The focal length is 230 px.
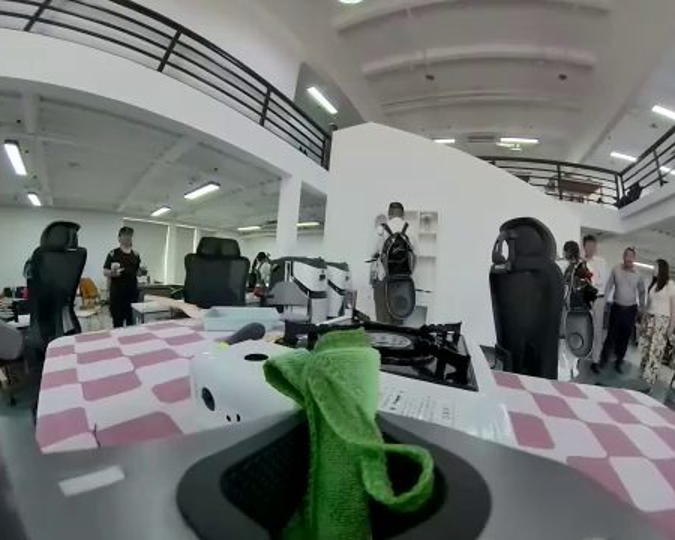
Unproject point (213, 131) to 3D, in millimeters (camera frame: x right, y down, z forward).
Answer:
(-1361, -1586, 2201)

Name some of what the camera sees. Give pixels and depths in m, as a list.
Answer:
- soft green cloth (333, 422): 0.070 m

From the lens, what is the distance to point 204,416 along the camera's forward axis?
0.521ft

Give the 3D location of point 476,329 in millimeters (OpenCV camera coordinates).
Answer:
(1855, 747, 2656)

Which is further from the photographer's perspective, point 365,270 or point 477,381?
point 365,270

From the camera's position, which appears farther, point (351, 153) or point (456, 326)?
point (351, 153)

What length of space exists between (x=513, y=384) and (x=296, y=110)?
4428 mm

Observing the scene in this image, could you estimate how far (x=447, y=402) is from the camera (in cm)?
12.9

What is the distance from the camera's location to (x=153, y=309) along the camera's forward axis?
1.82 metres

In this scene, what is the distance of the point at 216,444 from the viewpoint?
0.187ft

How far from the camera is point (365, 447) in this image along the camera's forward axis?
0.206ft

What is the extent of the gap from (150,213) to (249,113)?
13.489 feet

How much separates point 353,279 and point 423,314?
1189mm

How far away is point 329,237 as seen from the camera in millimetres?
3858

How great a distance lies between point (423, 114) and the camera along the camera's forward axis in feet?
18.45

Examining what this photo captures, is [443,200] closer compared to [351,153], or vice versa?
[443,200]

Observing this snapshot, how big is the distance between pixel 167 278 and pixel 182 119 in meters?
4.64

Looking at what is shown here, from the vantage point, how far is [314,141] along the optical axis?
405.3 centimetres
